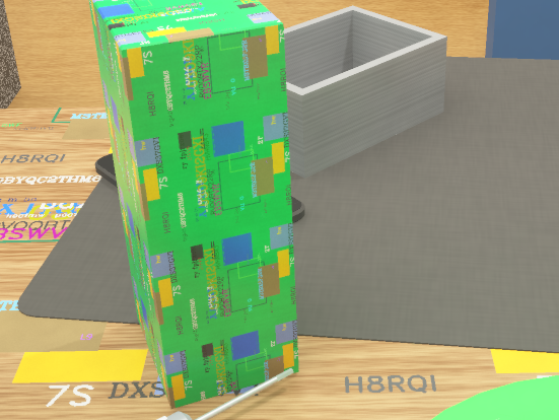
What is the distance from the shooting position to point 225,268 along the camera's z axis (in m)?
0.432

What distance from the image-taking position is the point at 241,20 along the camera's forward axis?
383 millimetres

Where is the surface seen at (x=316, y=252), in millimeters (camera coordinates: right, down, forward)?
(23, 26, 575)

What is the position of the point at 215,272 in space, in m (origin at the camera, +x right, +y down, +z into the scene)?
(-0.030, 0.029, 0.431)

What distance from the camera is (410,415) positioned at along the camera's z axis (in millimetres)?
453

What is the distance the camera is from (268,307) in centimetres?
45.3

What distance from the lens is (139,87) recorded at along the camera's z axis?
37.2 cm

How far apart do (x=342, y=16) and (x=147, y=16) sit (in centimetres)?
39.0

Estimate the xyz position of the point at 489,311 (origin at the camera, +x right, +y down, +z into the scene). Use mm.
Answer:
(119, 58, 516)

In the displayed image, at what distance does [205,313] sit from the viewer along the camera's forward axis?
1.446 ft

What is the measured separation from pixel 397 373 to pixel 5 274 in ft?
0.830

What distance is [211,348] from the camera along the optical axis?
45.3 cm

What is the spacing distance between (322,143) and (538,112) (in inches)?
7.79

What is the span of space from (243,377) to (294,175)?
22.2 cm

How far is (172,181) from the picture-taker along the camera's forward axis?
1.309ft

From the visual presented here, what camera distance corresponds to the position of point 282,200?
424 mm
